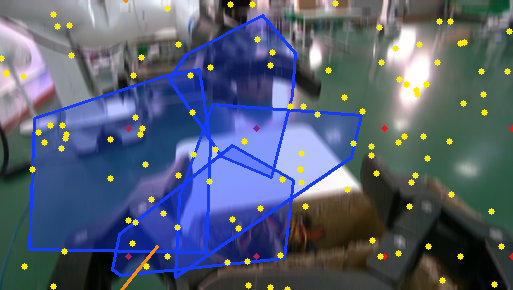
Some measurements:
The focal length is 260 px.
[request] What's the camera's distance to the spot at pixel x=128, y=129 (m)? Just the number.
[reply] 1.98
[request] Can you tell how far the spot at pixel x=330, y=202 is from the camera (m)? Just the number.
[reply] 0.41
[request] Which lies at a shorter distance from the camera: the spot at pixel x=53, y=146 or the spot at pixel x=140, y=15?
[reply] spot at pixel x=140, y=15
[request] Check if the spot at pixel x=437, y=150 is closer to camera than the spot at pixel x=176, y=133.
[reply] Yes
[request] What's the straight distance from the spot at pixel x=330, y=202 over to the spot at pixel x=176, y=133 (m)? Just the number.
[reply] 1.88
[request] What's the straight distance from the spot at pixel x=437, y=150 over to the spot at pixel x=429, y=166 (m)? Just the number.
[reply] 0.22
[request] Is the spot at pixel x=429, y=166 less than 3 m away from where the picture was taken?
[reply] Yes
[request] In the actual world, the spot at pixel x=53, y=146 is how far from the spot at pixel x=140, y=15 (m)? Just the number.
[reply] 2.15
